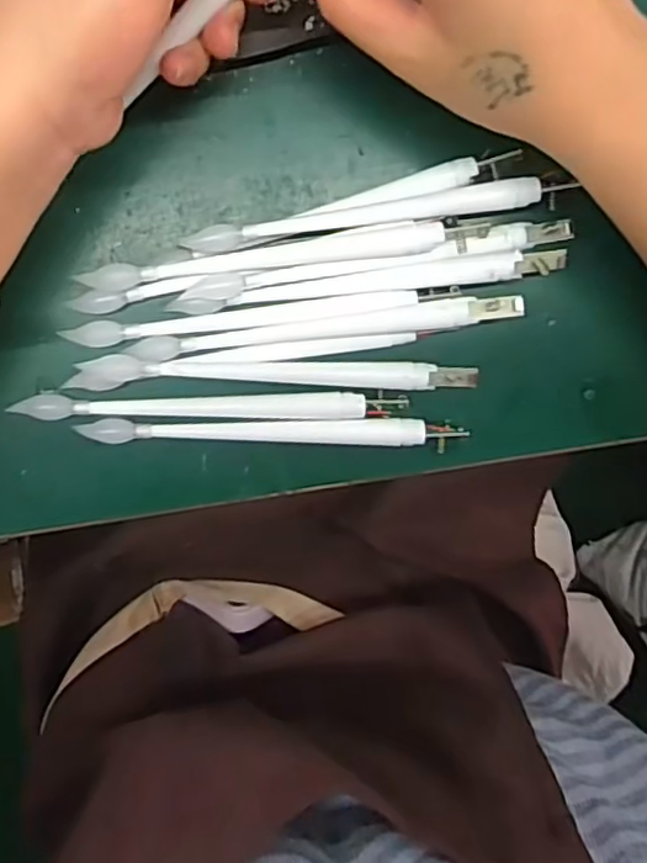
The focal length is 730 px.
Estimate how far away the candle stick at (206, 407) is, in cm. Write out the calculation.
Edge pixels: (8, 407), (410, 404)
Physical span ~ 16.7 cm
Apparent span = sqrt((410 - 8)**2 + (407 - 404)**2) = 402 px
Depth = focal length * physical span / apparent span = 730 * 16.7 / 402 = 30.3 cm
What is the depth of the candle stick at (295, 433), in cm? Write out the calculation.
Edge pixels: (76, 431), (466, 433)
Physical span ~ 16.4 cm
Apparent span = sqrt((466 - 76)**2 + (433 - 431)**2) = 390 px
Depth = focal length * physical span / apparent span = 730 * 16.4 / 390 = 30.7 cm
